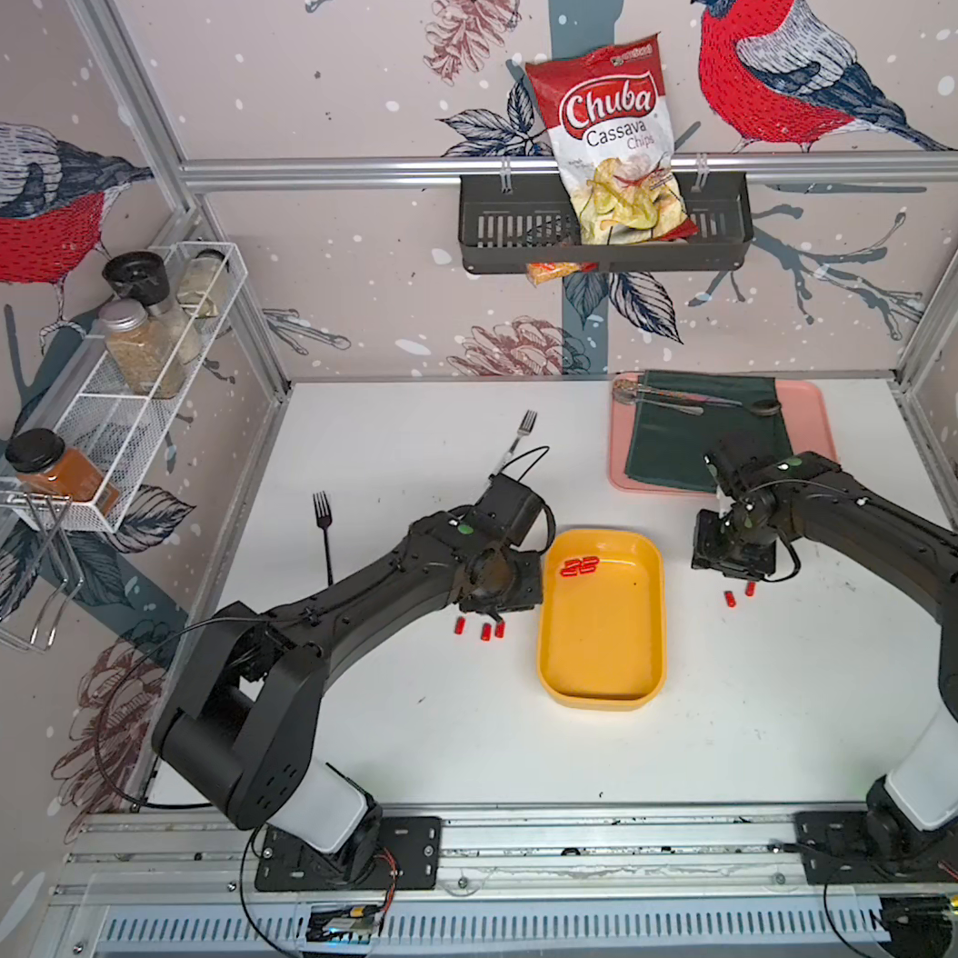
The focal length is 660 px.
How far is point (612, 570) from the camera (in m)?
0.98
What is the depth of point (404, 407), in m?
1.18
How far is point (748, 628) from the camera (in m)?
0.93
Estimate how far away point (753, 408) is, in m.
1.17
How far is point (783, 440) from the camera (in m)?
1.13
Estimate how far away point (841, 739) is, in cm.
82.6
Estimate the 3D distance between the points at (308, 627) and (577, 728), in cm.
48.6
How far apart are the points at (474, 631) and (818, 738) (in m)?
0.47
